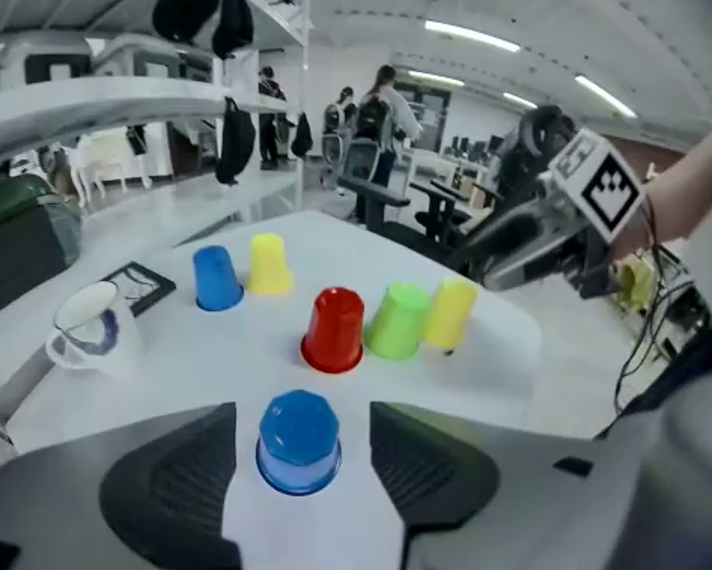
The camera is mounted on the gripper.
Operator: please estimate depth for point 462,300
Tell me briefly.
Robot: It's about 10.6 inches away.
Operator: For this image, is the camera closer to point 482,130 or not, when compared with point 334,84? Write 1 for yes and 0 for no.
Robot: 0
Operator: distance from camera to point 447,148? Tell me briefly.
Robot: Close to 199.4 inches.
